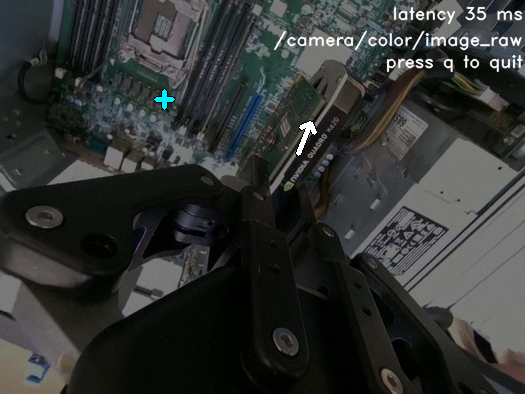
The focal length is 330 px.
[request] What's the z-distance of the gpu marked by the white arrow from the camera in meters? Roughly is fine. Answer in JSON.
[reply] {"value_m": 0.14}
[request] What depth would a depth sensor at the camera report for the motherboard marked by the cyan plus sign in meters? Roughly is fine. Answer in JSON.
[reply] {"value_m": 0.36}
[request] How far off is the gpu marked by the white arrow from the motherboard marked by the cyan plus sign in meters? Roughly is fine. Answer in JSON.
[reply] {"value_m": 0.26}
